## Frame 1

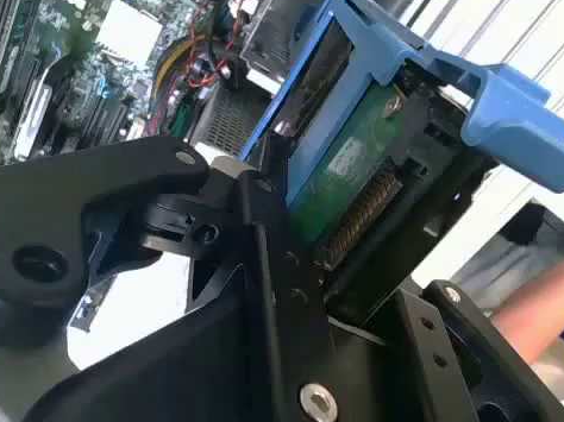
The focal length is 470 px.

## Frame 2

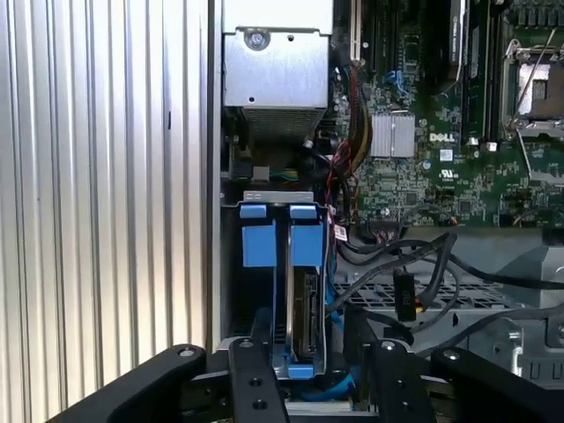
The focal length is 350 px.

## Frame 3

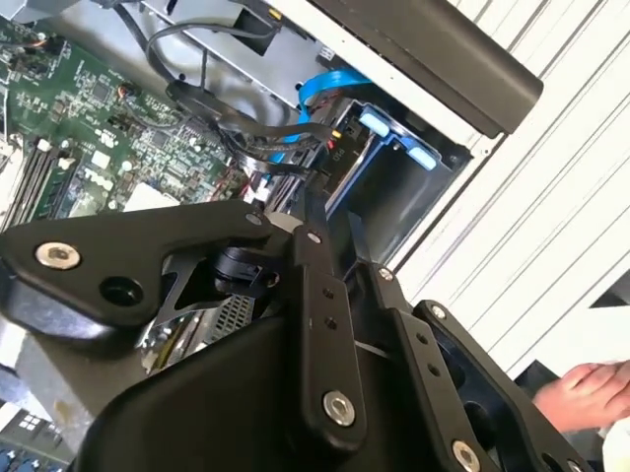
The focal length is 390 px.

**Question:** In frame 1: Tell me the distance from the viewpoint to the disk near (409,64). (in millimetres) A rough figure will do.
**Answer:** 103

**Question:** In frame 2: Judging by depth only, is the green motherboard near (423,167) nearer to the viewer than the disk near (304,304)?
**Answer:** no

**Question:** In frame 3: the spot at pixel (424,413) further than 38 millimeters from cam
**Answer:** yes

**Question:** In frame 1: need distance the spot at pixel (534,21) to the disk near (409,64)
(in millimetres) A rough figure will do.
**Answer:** 392

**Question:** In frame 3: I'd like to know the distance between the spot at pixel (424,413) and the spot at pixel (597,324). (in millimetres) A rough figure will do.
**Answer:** 610

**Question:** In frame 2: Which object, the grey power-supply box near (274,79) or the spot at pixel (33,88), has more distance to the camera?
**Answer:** spot at pixel (33,88)

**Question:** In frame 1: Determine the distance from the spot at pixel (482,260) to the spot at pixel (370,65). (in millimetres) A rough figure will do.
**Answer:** 769

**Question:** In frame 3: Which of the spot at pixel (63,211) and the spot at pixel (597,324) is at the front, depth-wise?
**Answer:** spot at pixel (63,211)

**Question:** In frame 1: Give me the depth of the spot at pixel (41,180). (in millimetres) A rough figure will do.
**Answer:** 80

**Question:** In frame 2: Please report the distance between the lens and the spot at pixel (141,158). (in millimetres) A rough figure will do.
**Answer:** 368

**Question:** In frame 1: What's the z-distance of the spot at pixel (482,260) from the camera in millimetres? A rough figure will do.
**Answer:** 801

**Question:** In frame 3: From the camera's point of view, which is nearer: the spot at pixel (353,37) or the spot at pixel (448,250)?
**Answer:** spot at pixel (353,37)

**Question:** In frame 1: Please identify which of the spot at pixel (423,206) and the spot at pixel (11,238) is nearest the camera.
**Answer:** spot at pixel (11,238)

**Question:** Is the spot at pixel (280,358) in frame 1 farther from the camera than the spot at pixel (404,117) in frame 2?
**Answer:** no

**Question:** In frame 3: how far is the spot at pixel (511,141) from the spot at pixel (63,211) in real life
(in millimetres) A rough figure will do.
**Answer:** 420

